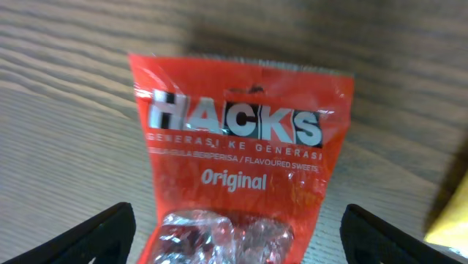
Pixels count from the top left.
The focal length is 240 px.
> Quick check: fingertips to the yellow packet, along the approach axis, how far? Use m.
0.017 m
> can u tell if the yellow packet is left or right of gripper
right
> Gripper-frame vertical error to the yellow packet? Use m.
0.030 m down
